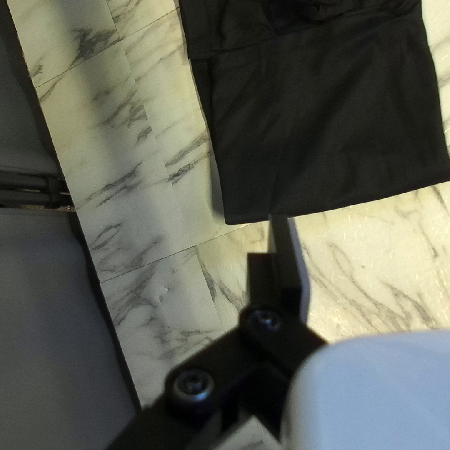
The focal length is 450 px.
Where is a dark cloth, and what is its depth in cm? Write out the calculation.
Location: (313, 68)
Endpoints: (204, 113), (435, 74)
Span in pixels = √((435 − 204)² + (113 − 74)²) = 234 px
Real span ≈ 27.7 cm
Distance from the camera = focal length × real span / span in pixels = 450 × 27.7 / 234 = 53.3 cm
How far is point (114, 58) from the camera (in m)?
0.637
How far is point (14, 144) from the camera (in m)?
0.628
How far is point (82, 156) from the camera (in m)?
0.656
